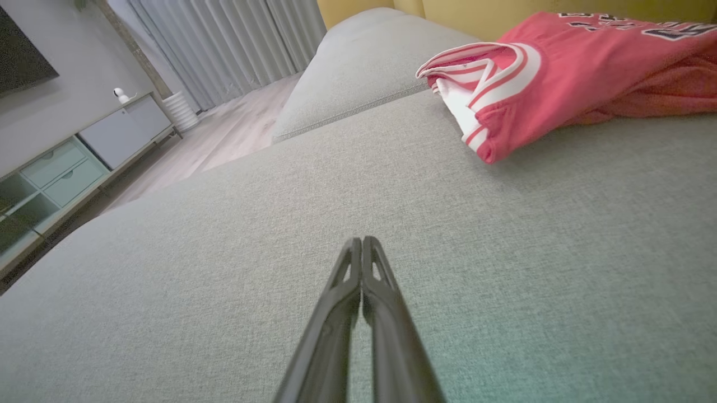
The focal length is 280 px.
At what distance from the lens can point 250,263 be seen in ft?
0.726

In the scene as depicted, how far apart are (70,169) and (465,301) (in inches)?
101.25

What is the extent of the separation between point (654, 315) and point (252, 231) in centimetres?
26.8

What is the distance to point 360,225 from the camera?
210 mm

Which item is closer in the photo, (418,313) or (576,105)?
(418,313)

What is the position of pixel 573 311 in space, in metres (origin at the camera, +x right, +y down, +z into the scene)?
(0.103, 0.042, 0.130)

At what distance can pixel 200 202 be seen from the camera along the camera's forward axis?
13.42 inches

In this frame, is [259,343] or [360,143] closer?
[259,343]

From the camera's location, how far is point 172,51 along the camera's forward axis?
324.9 centimetres

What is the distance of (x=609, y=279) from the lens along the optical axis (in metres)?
0.133

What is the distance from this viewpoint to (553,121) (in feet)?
0.584

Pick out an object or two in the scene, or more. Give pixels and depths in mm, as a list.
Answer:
- pale cabinet (73, 163): 1779 mm

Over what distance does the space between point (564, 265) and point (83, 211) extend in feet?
9.182

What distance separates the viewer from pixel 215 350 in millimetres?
180

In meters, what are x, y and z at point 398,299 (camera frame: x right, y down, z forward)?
(0.010, 0.020, 0.073)

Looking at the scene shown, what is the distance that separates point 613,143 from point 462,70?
133mm

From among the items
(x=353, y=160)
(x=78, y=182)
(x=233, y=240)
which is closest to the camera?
(x=233, y=240)

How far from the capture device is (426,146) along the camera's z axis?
0.847 feet
